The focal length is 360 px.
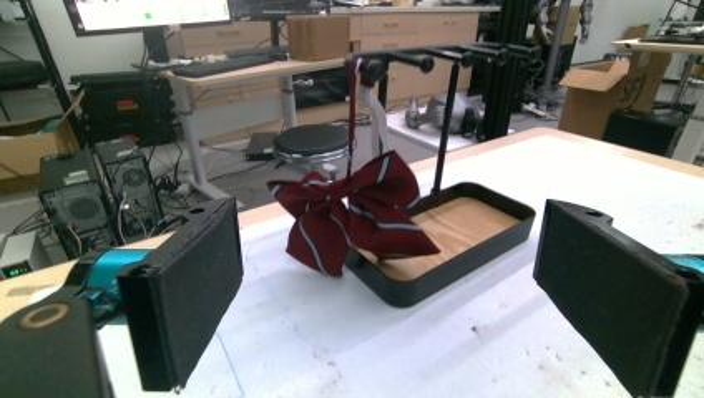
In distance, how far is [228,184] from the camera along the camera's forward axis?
77.28 inches

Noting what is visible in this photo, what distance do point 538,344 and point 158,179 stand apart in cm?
196.8

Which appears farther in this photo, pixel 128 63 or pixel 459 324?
pixel 128 63

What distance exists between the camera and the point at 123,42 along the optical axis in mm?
2401

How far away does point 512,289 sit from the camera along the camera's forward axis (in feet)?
1.05

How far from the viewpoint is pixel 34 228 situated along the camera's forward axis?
58.69 inches

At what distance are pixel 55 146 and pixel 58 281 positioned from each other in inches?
76.13

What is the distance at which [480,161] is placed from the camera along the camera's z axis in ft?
1.88

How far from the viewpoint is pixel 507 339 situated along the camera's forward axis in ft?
0.89

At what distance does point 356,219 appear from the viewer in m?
0.30

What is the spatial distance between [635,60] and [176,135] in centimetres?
289.5

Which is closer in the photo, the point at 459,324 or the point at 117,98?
the point at 459,324

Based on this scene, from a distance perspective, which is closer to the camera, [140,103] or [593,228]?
[593,228]

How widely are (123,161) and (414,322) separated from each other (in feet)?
4.82

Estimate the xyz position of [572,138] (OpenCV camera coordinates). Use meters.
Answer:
(0.448, -0.120, 0.721)

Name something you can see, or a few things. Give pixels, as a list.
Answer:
- striped bow tie (352, 208)

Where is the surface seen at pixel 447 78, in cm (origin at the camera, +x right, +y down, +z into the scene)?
(90.5, -111.1, 334.2)

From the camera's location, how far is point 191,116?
1.63m
